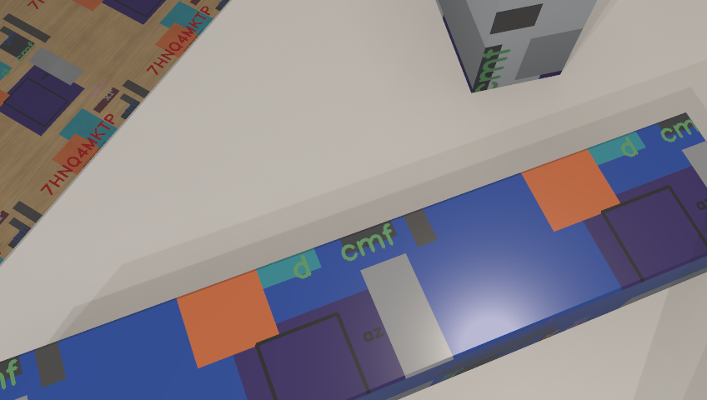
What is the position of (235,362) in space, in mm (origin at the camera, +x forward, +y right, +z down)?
(182, -31, 43)

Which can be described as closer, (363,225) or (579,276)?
(579,276)

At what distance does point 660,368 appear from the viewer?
0.728ft

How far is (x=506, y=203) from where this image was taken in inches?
8.00

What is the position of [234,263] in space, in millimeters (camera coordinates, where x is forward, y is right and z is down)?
(234, -40, 21)

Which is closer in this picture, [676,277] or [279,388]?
[279,388]

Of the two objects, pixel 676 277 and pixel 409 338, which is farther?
pixel 676 277

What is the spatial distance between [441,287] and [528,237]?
0.03 m

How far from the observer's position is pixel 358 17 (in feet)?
0.91

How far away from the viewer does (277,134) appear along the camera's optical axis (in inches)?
10.03

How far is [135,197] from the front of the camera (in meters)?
0.24

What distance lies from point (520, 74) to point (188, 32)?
50.60 inches

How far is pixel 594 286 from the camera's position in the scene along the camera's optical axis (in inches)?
7.61

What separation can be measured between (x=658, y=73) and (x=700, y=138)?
2.54 inches

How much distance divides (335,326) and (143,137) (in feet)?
0.37

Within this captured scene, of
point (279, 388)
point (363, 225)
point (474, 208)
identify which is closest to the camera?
point (279, 388)

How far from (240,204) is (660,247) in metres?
0.14

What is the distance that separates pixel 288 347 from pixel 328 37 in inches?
5.38

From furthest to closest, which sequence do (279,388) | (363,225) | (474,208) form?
(363,225) > (474,208) > (279,388)

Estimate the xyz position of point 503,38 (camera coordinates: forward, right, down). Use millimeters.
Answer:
(236, 51, -54)

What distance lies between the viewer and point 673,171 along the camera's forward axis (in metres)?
0.21

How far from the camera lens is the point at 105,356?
18.2cm

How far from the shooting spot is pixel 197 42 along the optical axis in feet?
0.89
